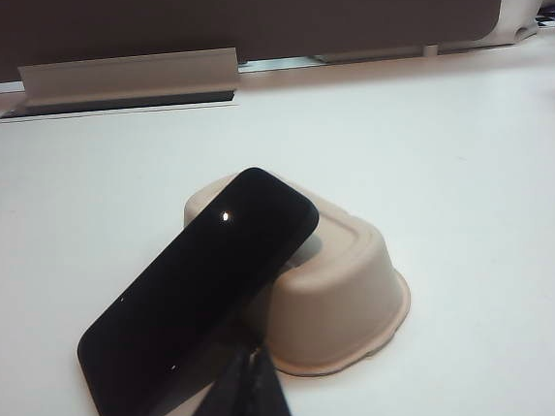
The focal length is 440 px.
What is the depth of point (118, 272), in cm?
34.8
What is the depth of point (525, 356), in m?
0.25
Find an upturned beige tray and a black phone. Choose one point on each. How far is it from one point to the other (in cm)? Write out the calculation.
Upturned beige tray: at (347, 293), depth ~ 25.4 cm
Black phone: at (198, 297), depth ~ 25.8 cm
Offset across the image ~ 8.7 cm
Depth offset = 25.8 - 25.4 = 0.4 cm
Distance = sqrt(offset across the image**2 + depth offset**2) = sqrt(8.7**2 + 0.4**2) = 8.7 cm
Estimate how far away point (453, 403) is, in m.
0.23
